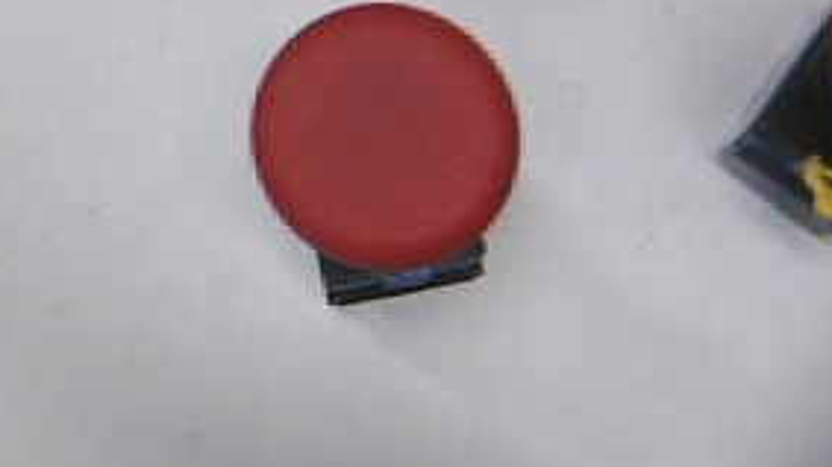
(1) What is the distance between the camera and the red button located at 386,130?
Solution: The red button located at 386,130 sits about 205 mm away.
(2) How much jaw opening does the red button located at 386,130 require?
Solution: About 37 mm across.
